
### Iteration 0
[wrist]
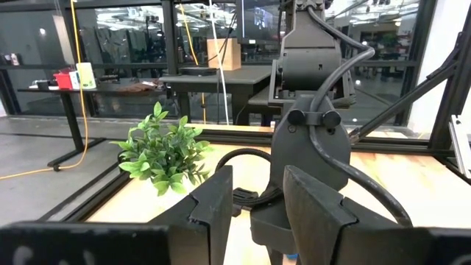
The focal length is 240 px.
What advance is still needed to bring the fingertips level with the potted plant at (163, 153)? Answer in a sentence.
That'd be 26.2 cm.

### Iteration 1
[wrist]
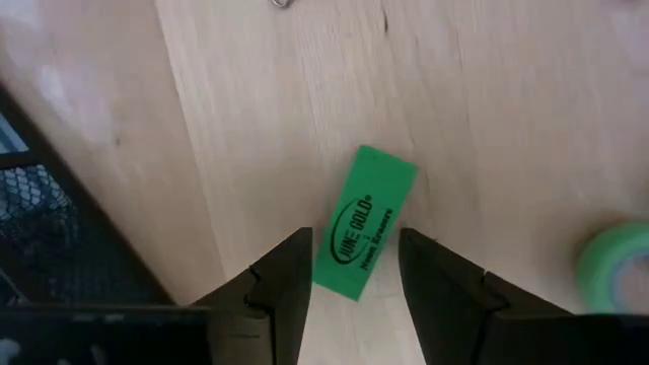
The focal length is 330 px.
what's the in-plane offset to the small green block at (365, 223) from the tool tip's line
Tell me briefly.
0.1 cm right and 1.1 cm up.

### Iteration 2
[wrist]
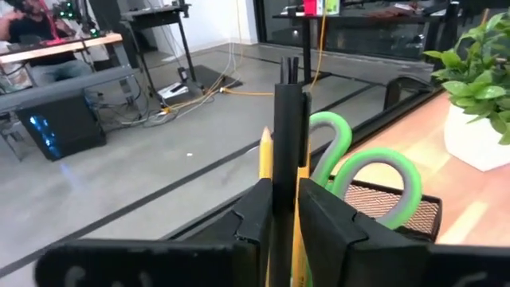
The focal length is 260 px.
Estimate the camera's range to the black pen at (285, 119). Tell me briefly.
About 9.4 cm.
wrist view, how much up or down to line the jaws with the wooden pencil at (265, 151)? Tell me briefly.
Target offset 1.6 cm up.
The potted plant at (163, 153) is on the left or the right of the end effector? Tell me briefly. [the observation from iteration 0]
Confirmed: left.
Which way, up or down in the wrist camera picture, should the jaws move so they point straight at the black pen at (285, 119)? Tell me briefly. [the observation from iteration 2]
Up, toward the black pen at (285, 119).
